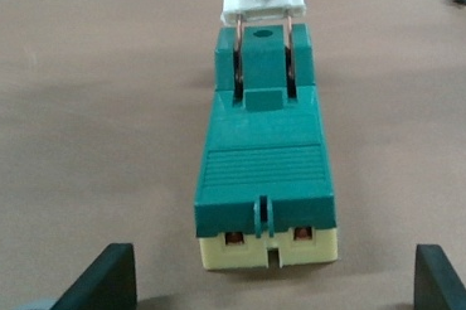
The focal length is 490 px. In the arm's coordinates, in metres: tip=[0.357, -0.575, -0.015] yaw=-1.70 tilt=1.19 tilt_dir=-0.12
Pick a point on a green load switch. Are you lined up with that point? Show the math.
Green load switch: pixel (265, 170)
Where the gripper would land if lowered straight down: (274, 273)
Error right in the picture: about -0.001 m
Error up in the picture: about 0.012 m
Picture right, in the arm's axes = (cos(yaw), sin(yaw)) = (cos(-1.70), sin(-1.70)) = (-0.129, -0.992)
Picture up, in the arm's axes = (-sin(yaw), cos(yaw)) = (0.992, -0.129)
Move = error right * picture right + error up * picture up = -0.001 * (-0.129, -0.992) + 0.012 * (0.992, -0.129) = (0.012, -0.001) m
Target = tip + move = (0.357, -0.575) + (0.012, -0.001) = (0.369, -0.576) m
Length of the move = sqrt(0.012^2 + (-0.001)^2) = 0.012 m
Lined up (within 0.02 m)? 0.012 < 0.02, so yes
